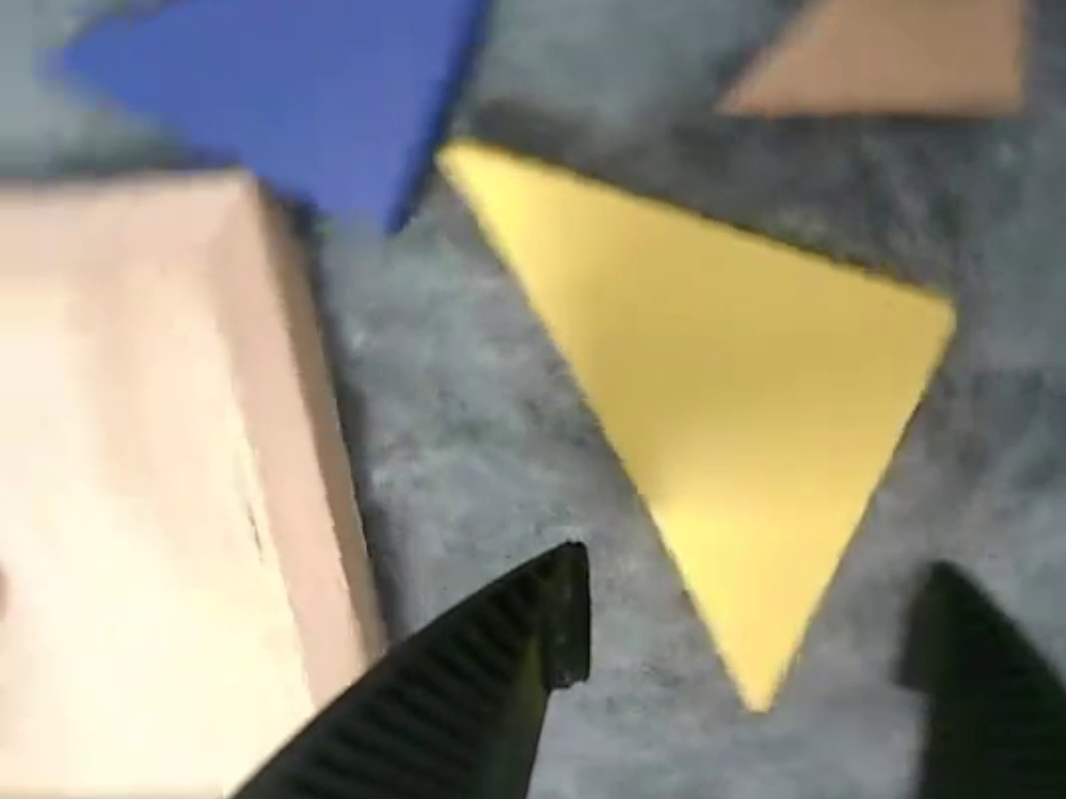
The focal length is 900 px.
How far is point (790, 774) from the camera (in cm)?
15.6
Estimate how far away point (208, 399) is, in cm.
13.3
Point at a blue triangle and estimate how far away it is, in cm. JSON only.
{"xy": [297, 64], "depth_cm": 10.9}
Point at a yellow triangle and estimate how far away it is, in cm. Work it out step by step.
Position in the image: (740, 389)
Endpoints: (604, 428), (875, 275)
Apparent span = √((875 - 604)² + (428 - 275)²) = 311 px
Real span ≈ 4.2 cm
Depth = focal length × real span / apparent span = 900 × 4.2 / 311 = 12.2 cm
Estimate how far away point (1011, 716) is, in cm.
9.3
